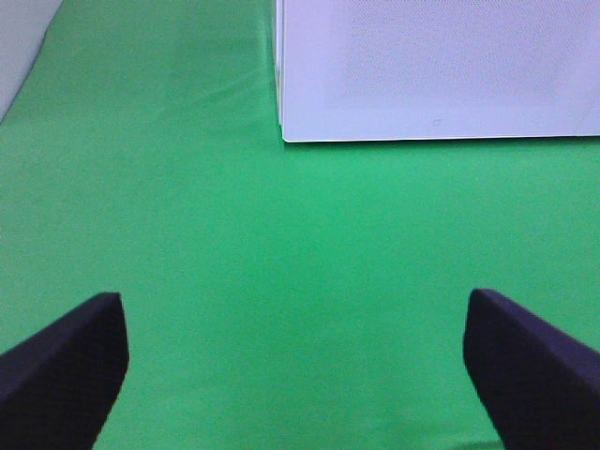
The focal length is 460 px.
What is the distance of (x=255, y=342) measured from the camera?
14.52 inches

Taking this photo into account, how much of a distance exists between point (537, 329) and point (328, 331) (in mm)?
291

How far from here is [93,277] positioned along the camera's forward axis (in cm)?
40.3

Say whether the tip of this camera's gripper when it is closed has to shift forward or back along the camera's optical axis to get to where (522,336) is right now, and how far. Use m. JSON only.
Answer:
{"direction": "back", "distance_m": 0.025}

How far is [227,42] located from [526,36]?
0.384m

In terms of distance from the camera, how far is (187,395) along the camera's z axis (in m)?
0.344

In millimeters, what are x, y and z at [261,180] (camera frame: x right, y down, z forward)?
(-39, -25, 478)

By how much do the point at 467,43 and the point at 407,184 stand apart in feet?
0.468

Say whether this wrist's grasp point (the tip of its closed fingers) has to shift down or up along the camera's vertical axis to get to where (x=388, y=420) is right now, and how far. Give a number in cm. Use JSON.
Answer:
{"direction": "down", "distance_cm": 12.3}

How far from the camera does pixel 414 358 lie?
364 mm

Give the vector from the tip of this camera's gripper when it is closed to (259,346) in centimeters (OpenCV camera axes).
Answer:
(-3.1, 8.1, 24.6)

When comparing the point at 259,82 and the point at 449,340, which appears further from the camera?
the point at 259,82

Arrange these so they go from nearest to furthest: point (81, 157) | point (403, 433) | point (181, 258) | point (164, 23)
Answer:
point (403, 433) → point (181, 258) → point (81, 157) → point (164, 23)

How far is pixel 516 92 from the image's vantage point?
18.14 inches

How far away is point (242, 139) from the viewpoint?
0.518m

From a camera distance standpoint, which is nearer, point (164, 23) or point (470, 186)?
point (470, 186)

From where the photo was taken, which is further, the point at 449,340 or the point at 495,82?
the point at 495,82

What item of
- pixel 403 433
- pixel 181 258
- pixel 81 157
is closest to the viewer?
pixel 403 433

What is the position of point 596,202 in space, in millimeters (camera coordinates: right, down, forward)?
(297, -2, 465)

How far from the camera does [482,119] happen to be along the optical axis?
19.13 inches

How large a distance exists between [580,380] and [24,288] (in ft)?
1.393

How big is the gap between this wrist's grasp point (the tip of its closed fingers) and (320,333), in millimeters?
265

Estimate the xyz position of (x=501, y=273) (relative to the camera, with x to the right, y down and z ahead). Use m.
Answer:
(0.180, 0.061, 0.414)

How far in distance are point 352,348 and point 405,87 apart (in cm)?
25.0

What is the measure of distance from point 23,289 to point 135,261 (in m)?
0.091

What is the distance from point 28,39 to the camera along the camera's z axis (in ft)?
1.972

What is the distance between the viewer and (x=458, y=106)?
47.1cm
